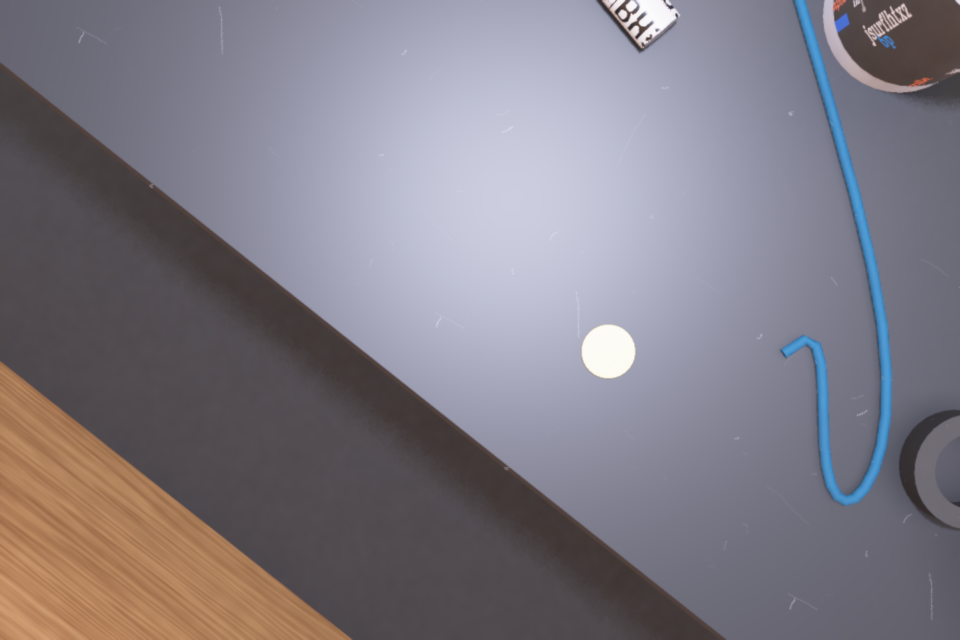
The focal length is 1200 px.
Along the camera's viewing axis, the surface at x=640, y=34 is 51 centimeters out.
The range from the camera to the coin @ x=608, y=351 is 52 centimeters.
Straight-line distance, the surface at x=753, y=160 to the coin @ x=608, y=351: 10 centimeters.
